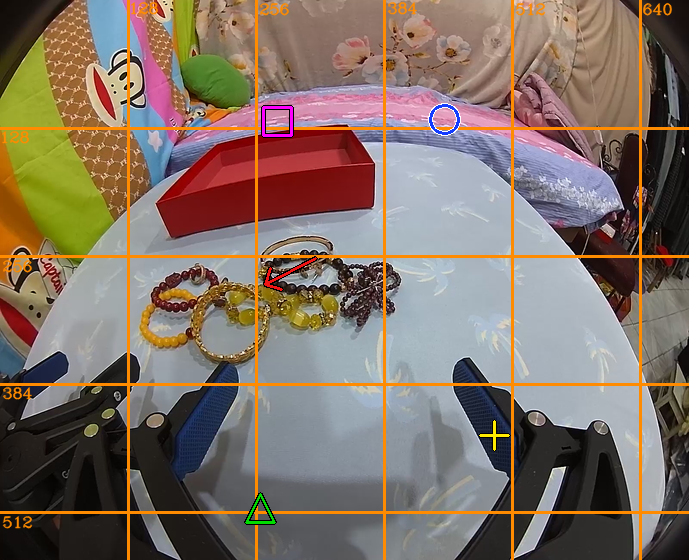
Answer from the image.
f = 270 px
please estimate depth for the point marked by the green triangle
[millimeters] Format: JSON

{"value_mm": 95}

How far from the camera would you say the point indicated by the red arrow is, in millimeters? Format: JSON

{"value_mm": 203}

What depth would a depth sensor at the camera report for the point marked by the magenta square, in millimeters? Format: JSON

{"value_mm": 542}

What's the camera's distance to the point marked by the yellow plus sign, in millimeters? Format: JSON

{"value_mm": 70}

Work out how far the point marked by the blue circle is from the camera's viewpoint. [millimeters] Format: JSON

{"value_mm": 559}

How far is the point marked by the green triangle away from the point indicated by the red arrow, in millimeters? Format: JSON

{"value_mm": 158}

